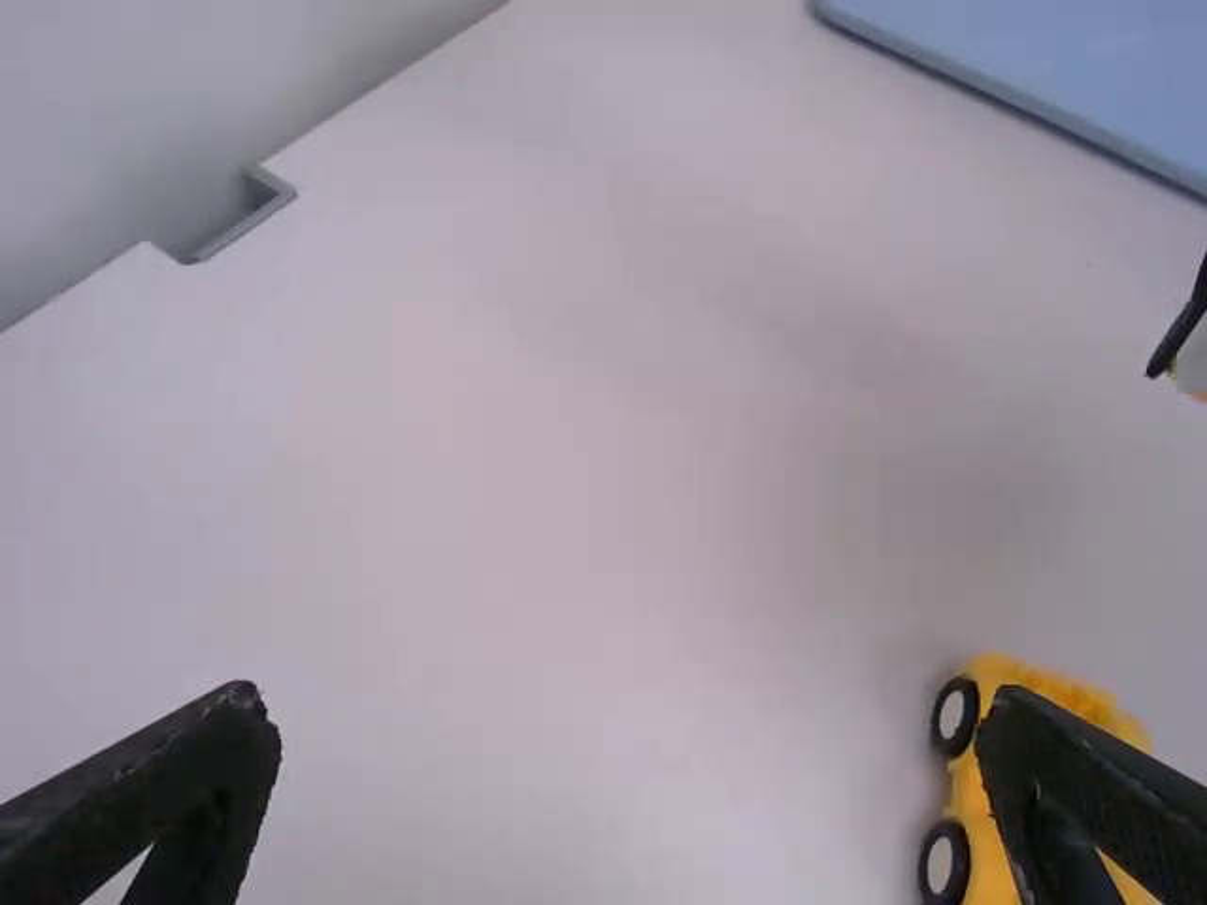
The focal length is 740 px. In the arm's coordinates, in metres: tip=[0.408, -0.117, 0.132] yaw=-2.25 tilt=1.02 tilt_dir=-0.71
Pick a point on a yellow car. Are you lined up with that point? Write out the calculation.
Yellow car: at (962, 862)
Spot straight below the gripper: (599, 844)
Gap right in the picture: about 0.110 m
Gap up in the picture: about -0.006 m
Picture right, in the arm's axes = (cos(yaw), sin(yaw)) = (cos(-2.25), sin(-2.25)) = (-0.628, -0.778)
Picture up, in the arm's axes = (-sin(yaw), cos(yaw)) = (0.778, -0.628)
Move = gap right * picture right + gap up * picture up = 0.110 * (-0.628, -0.778) + (-0.006) * (0.778, -0.628) = (-0.074, -0.082) m
Goal = tip + move = (0.408, -0.117) + (-0.074, -0.082) = (0.334, -0.199) m
Distance to move = sqrt((-0.074)^2 + (-0.082)^2) = 0.110 m
Lined up (within 0.02 m)? 0.110 >= 0.02, so no
